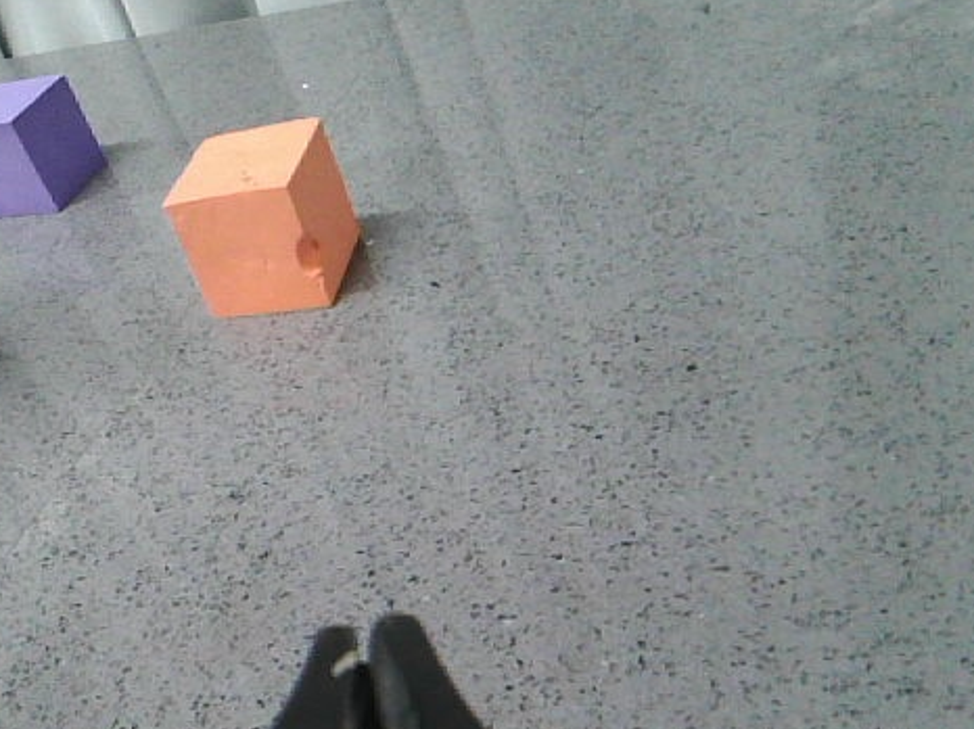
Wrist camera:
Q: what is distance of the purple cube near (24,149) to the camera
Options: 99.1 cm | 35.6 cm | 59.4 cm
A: 59.4 cm
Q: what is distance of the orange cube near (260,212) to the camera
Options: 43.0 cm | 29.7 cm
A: 43.0 cm
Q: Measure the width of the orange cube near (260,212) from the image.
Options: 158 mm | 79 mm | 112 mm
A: 79 mm
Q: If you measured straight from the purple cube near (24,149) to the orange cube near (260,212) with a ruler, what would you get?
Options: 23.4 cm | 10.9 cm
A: 23.4 cm
